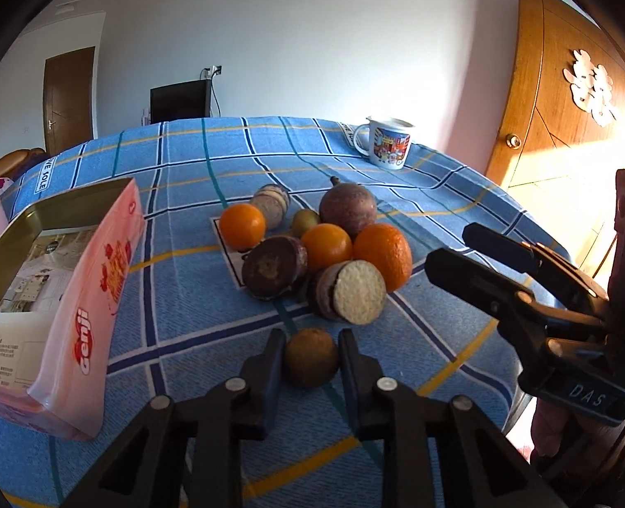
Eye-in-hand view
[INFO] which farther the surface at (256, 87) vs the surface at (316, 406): The surface at (256, 87)
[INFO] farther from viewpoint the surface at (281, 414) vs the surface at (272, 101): The surface at (272, 101)
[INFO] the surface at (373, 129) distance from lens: 43.9 cm
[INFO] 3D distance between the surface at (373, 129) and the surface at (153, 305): 46.7 cm
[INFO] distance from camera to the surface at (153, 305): 12.8 cm
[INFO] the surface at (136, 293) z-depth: 13.4 cm
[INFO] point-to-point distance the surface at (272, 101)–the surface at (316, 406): 154.8 cm
